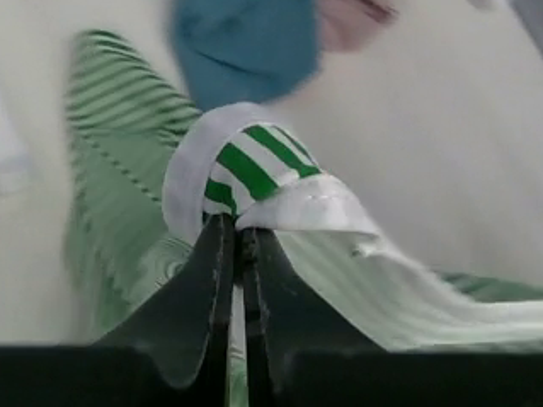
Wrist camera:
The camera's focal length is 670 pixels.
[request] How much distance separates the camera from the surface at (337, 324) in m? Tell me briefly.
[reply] 0.089 m or so.
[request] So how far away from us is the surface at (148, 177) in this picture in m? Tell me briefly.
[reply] Approximately 0.472 m.
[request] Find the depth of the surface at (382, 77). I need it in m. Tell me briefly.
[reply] Approximately 0.621 m.
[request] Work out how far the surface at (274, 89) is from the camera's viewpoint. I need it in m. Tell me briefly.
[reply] The surface at (274, 89) sits about 0.555 m away.
